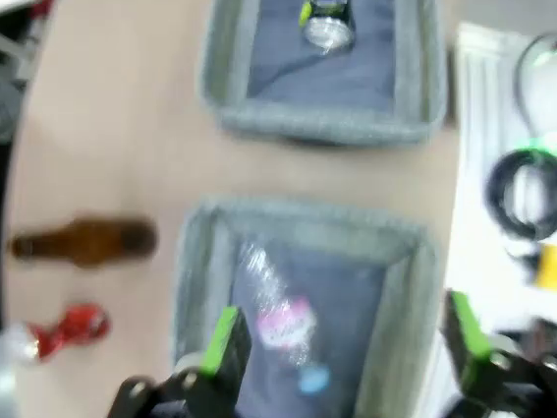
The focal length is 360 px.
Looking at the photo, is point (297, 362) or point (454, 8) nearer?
point (297, 362)

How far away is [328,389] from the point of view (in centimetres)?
35.1

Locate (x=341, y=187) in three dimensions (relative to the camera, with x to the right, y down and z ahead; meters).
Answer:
(0.066, -0.023, 0.368)

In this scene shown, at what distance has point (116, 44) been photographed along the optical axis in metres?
0.41

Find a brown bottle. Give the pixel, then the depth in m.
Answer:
(86, 241), 0.276 m

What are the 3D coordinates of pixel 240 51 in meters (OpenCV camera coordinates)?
(-0.044, -0.180, 0.379)

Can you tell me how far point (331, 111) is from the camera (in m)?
0.37

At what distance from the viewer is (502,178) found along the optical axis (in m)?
0.46

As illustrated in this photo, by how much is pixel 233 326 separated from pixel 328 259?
24.5cm

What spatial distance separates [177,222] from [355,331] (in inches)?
8.96

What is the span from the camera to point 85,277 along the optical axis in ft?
1.32

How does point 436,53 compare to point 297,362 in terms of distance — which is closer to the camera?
point 436,53

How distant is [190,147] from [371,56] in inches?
9.02

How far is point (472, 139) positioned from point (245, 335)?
19.52 inches

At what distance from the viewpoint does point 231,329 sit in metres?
0.12

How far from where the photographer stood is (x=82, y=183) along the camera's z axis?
40.9 centimetres

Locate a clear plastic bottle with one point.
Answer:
(283, 317)

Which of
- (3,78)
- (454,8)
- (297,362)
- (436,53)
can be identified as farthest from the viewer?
(3,78)

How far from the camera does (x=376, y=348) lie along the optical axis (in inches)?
13.67
